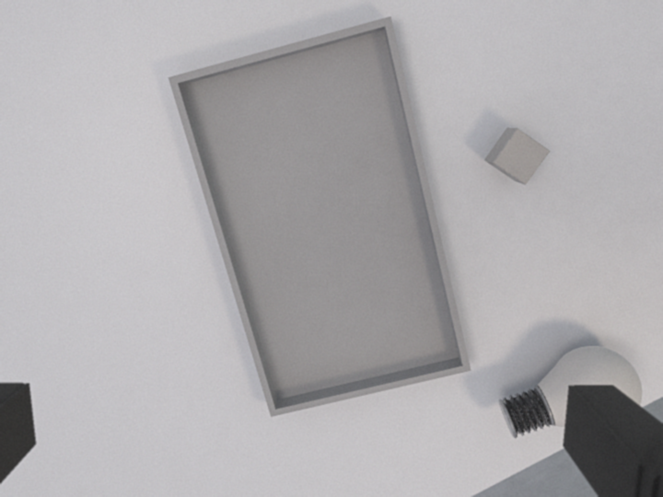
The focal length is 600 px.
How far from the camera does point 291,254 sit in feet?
1.252

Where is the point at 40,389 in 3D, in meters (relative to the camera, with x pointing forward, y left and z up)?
(0.407, 0.196, -0.095)

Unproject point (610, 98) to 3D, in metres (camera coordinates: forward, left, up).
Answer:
(0.361, -0.167, 0.090)

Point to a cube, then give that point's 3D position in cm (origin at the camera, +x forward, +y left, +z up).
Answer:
(517, 155), at (34.6, -10.6, 5.4)

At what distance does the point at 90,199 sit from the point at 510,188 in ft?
0.860

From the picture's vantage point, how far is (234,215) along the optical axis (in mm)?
377

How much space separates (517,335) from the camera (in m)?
0.393

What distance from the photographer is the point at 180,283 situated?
390 mm

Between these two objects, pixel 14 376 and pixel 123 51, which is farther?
pixel 14 376

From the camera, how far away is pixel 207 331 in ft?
1.301

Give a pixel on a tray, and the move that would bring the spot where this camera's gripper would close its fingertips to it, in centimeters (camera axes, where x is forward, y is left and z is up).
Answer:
[324,216], offset (25.3, -0.2, 5.4)

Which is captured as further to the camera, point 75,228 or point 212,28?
point 75,228

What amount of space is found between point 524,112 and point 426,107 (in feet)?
0.193

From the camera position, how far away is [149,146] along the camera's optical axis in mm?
372

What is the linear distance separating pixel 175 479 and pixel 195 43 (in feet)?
0.950

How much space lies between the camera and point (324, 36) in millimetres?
340

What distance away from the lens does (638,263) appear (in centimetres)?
38.2

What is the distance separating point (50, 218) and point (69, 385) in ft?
0.372

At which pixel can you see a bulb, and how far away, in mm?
(555, 387), 363 mm

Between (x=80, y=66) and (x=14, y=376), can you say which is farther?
(x=14, y=376)
